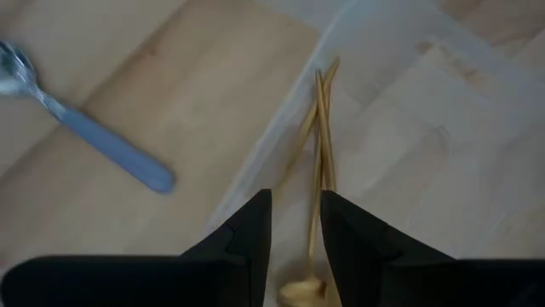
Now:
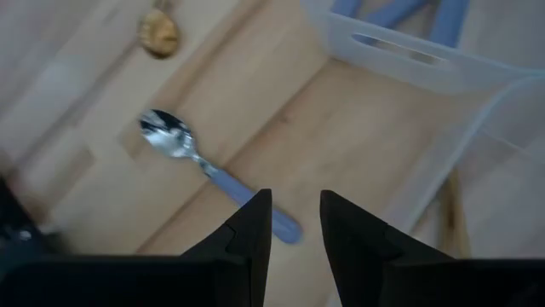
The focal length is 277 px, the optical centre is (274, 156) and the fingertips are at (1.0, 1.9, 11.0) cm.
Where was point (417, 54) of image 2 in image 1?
out of view
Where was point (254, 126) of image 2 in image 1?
[116, 58]
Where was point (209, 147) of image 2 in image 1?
[57, 82]
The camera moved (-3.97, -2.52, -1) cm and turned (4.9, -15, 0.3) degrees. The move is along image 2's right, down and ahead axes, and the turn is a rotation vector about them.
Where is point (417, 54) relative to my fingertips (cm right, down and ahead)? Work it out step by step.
Same point in image 1: out of view, so can't triangulate
Depth by eye ≈ 20.0 cm
Right of the camera ≈ 10.5 cm
Down from the camera ≈ -7.5 cm
Offset = (right, down, depth) − fingertips = (10.5, -7.5, 20.0) − (1.0, 1.9, 11.0) = (9.5, -9.4, 9.0) cm
If I closed now, would that point be between the fingertips? no
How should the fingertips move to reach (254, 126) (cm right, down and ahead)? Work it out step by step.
Same point in image 1: (116, 58)
Lens distortion: small
Without the rotation = (116, 58) rotated by (-4.9, 15, -0.3) degrees = (203, 93)
Parallax in x = 203 − 254 = -51 px
Pixels from centre = 203 − 274 = -71 px
Depth = (focal length × move right − pixels from centre × move ahead) / parallax = (277 × (-3.97) − (-71) × (-1)) / (-51) = (-1099.69 − 71) / (-51) = -1170.69 / (-51) = 23.0 cm
Right of the camera = (x − centre x) × depth / focal length = (254 − 274) × 23.0 / 277 = -1.7 cm
Down from the camera = (y − centre y) × depth / focal length = (126 − 156) × 23.0 / 277 = -2.5 cm
Offset = (right, down, depth) − fingertips = (-1.7, -2.5, 23.0) − (1.0, 1.9, 11.0) = (-2.7, -4.4, 12.0) cm
If I closed now, would that point be between the fingertips? no
